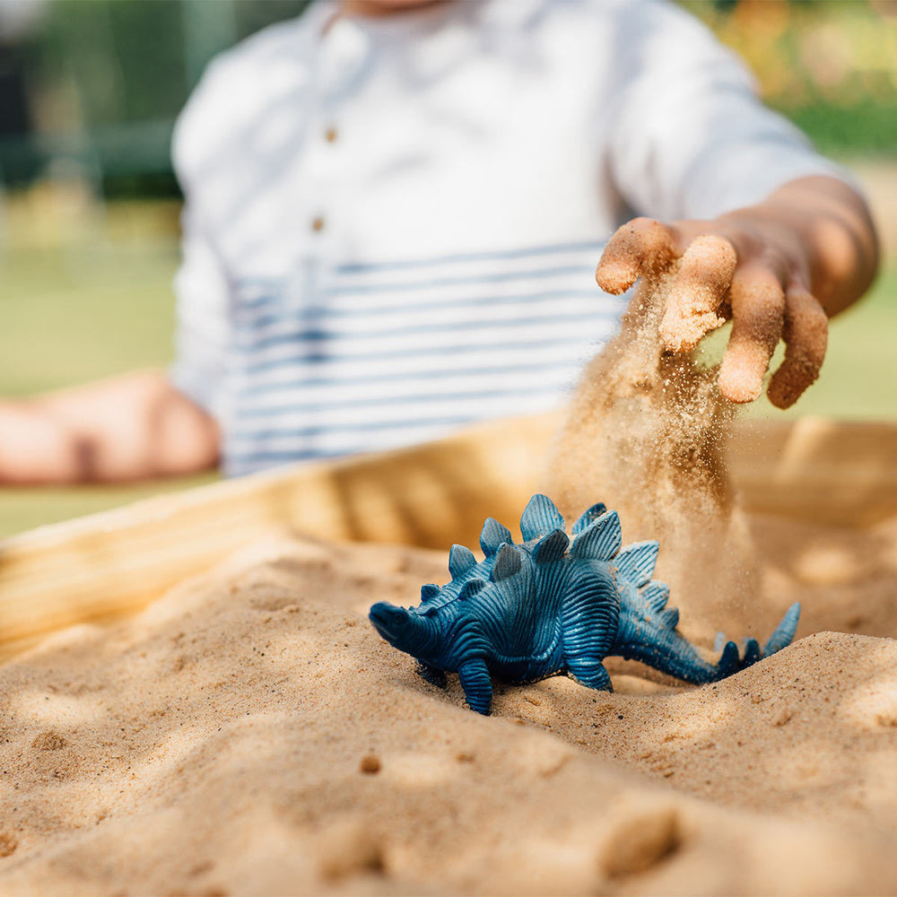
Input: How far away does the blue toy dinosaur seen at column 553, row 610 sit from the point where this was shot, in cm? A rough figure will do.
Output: That's 51 centimeters.
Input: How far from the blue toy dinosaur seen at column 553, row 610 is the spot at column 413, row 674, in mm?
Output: roughly 52 millimeters
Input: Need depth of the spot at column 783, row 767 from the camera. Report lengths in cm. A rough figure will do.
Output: Looks like 45 centimeters.
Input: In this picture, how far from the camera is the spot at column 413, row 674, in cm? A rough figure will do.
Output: The spot at column 413, row 674 sits about 50 centimeters away.
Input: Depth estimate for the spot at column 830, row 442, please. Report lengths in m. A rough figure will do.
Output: It's about 0.75 meters away.
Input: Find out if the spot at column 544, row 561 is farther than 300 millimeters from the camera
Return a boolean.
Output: true
